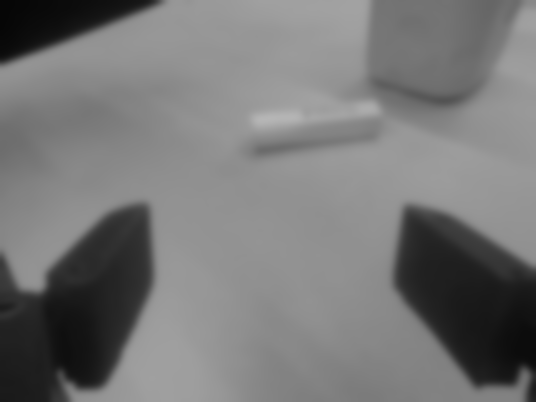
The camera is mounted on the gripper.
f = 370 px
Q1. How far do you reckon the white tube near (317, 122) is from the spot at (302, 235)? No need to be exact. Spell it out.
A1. eight centimetres

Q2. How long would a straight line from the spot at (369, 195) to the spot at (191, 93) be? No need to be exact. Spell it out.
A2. nineteen centimetres

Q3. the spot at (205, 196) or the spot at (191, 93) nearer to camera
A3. the spot at (205, 196)

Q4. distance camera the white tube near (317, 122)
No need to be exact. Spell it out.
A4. twenty-five centimetres

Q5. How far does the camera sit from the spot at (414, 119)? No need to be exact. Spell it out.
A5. twenty-seven centimetres

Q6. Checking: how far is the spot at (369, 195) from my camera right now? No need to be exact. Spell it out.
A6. twenty-three centimetres

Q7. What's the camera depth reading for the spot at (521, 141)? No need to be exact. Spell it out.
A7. twenty-five centimetres

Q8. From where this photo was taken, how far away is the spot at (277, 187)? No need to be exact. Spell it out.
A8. twenty-four centimetres

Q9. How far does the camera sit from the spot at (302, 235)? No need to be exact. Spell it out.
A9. twenty-one centimetres

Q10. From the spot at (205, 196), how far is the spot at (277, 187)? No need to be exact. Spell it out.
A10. five centimetres

